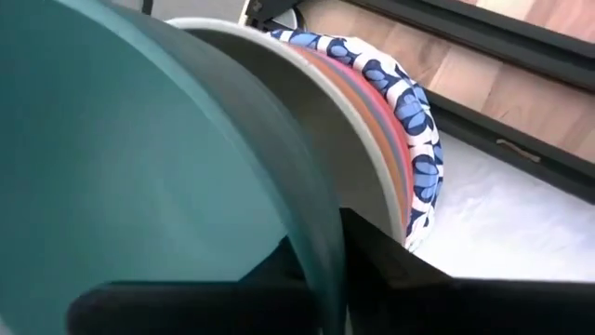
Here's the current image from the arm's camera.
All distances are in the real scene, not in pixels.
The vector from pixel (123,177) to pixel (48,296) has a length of six centimetres.
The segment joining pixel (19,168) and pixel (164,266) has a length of seven centimetres.
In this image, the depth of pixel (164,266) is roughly fourteen centimetres.
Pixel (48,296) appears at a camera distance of thirteen centimetres.
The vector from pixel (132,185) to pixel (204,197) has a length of four centimetres.
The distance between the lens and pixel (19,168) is twelve centimetres.
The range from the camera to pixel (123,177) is thirteen centimetres.
